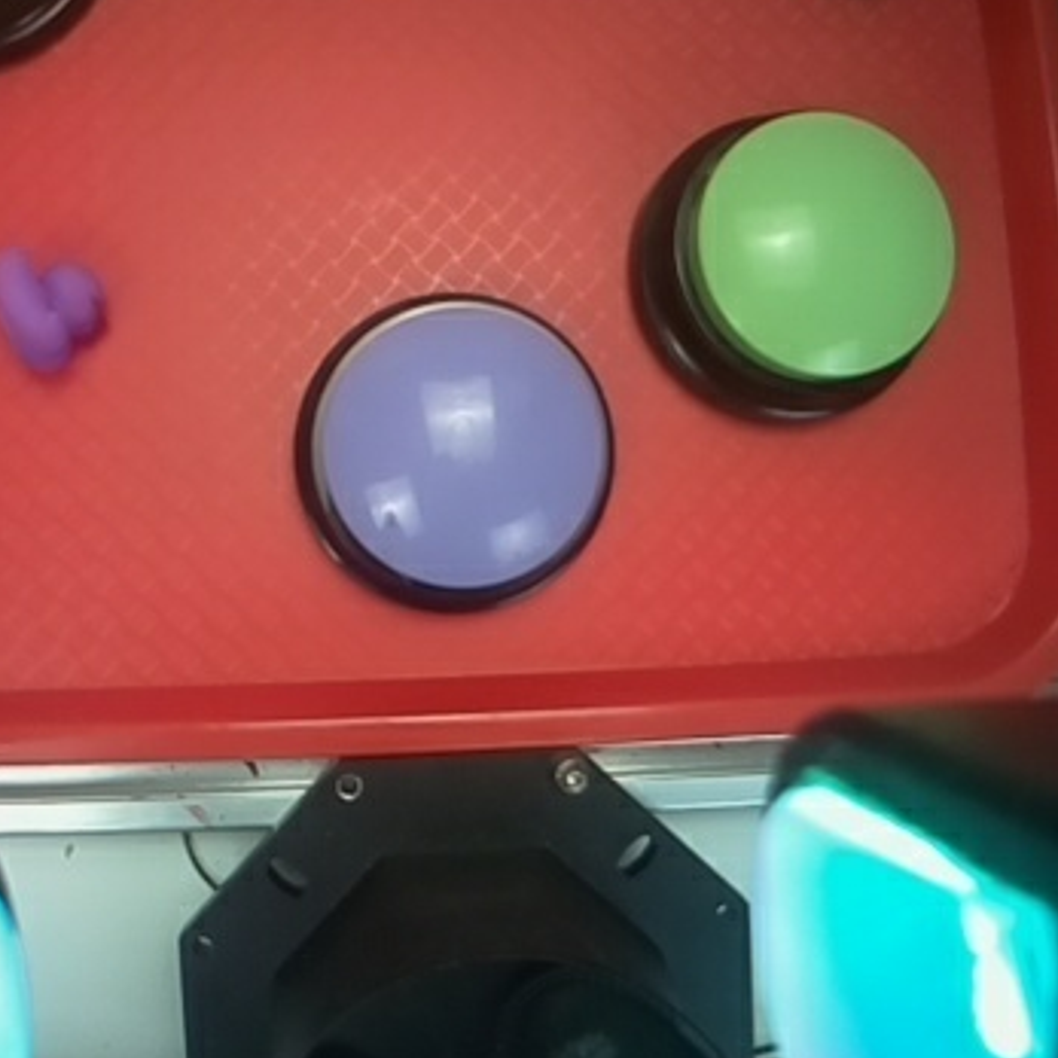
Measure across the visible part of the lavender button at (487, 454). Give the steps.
Physical span ≈ 7.8 cm
Endpoints: (306, 454), (611, 454)
Span in pixels = 611 - 306 = 305 px
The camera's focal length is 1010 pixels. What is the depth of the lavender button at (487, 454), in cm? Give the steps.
Distance = focal length × physical span / span in pixels = 1010 × 7.8 / 305 = 25.8 cm
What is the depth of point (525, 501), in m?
0.253
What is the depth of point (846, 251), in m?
0.256
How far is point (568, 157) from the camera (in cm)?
29.1
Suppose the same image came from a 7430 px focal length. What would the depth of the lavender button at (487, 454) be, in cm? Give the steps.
Distance = focal length × physical span / span in pixels = 7430 × 7.8 / 305 = 190.0 cm
